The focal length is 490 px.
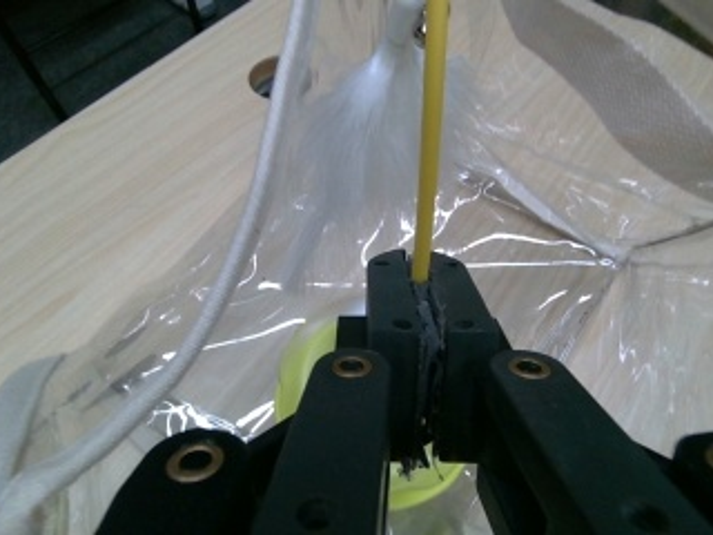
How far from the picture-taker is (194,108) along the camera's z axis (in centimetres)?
34.9

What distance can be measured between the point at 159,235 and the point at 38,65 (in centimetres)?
132.3

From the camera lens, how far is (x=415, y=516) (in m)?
0.218

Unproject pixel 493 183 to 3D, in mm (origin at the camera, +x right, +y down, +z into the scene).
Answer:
(88, -54, 307)

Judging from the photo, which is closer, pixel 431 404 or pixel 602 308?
pixel 431 404

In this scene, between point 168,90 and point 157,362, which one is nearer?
point 157,362

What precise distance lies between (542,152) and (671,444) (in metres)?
0.193

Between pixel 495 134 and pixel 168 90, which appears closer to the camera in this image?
pixel 495 134

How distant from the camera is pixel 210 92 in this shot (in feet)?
1.171

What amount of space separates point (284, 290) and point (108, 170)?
149 millimetres

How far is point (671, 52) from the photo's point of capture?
391 millimetres

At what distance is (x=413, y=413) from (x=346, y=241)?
215 millimetres

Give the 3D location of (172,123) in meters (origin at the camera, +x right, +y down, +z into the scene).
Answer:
(-0.128, -0.101, 0.342)

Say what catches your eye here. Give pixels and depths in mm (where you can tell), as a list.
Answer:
- thin yellow rod (433, 134): 92 mm
- white fluffy tuft (377, 123)

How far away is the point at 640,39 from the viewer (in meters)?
0.398

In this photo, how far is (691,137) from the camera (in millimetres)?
137

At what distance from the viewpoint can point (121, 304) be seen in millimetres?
274

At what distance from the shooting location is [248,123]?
34.3 centimetres
